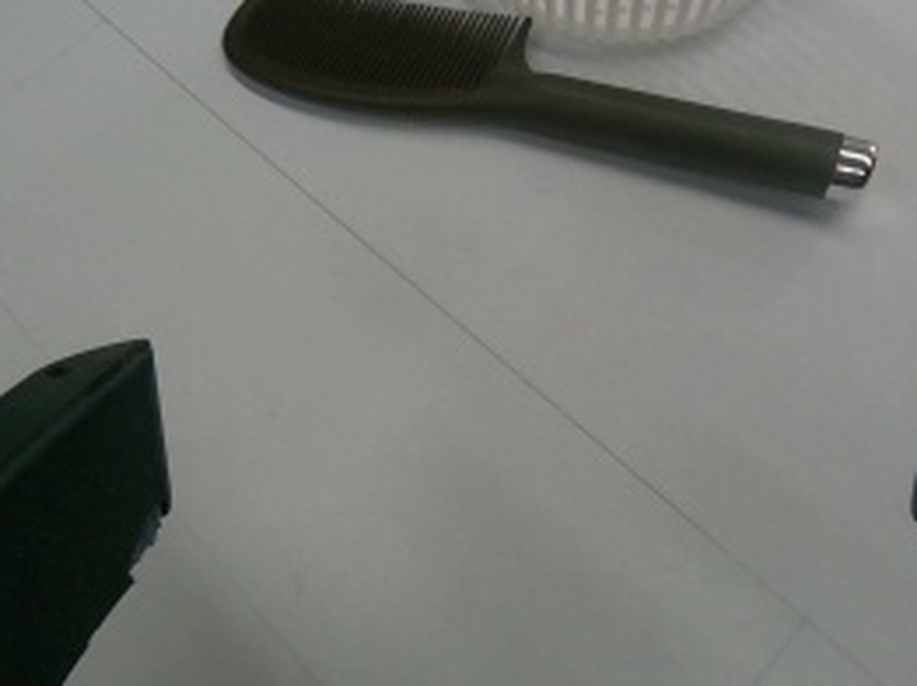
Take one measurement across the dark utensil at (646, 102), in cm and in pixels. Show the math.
Physical span: about 21.3 cm
Edge pixels: (234, 23), (873, 146)
Apparent span = sqrt((873 - 234)^2 + (146 - 23)^2) = 651 px
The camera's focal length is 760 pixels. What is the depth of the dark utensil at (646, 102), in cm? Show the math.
Depth = focal length * physical span / apparent span = 760 * 21.3 / 651 = 24.9 cm
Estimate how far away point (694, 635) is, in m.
0.182
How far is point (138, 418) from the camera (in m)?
0.085
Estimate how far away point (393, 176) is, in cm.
24.3
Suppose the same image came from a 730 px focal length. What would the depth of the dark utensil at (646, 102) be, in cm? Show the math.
Depth = focal length * physical span / apparent span = 730 * 21.3 / 651 = 23.9 cm
